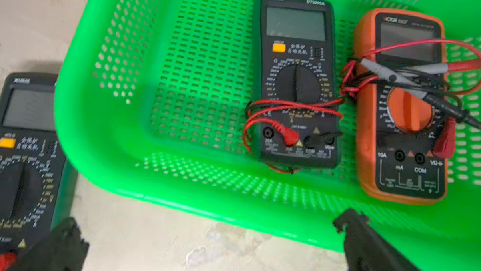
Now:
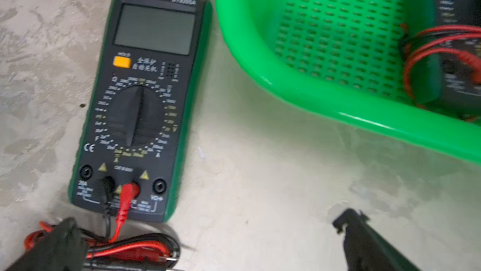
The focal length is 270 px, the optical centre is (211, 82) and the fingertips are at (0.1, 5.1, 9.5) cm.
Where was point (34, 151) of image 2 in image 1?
out of view
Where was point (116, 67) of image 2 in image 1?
[2, 147]
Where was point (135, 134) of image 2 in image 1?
[15, 207]
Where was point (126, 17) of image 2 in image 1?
[14, 101]
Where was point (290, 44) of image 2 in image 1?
[162, 113]
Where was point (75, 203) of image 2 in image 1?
out of view
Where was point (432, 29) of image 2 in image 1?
[258, 101]
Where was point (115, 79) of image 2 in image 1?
[1, 158]
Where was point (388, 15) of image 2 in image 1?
[242, 83]
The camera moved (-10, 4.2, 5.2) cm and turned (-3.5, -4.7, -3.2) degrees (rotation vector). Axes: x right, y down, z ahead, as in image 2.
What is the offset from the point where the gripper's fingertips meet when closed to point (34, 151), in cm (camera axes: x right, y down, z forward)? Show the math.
Match in image 1: out of view, so can't triangulate
Depth ≈ 23.5 cm
Right of the camera ≈ -15.4 cm
Down from the camera ≈ 5.7 cm
Offset = (right, down, depth) - fingertips = (-15.4, 5.7, 23.5) - (0.1, 5.1, 9.5) = (-15.5, 0.6, 14.0) cm
Would closing now pinch that exact spot? no
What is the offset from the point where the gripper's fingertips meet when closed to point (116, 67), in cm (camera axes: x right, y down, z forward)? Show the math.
Match in image 1: (2, 147)
Lens distortion: small
With the camera's turn undone = (2, 147) rotated by (3.5, 4.7, 3.2) degrees = (35, 116)
Parallax in x = 35 - 116 = -81 px
Pixels from centre = 35 - 211 = -176 px
Depth = (focal length * move right - pixels from centre * move ahead) / parallax = (270 * (-10) - (-176) * 5.2) / (-81) = (-2700 - (-915.2)) / (-81) = -1784.8 / (-81) = 22.0 cm
Right of the camera = (x - centre x) * depth / focal length = (116 - 211) * 22.0 / 270 = -7.7 cm
Down from the camera = (y - centre y) * depth / focal length = (67 - 82) * 22.0 / 270 = -1.2 cm
Offset = (right, down, depth) - fingertips = (-7.7, -1.2, 22.0) - (0.1, 5.1, 9.5) = (-7.8, -6.3, 12.5) cm
Would closing now pinch that exact spot? no
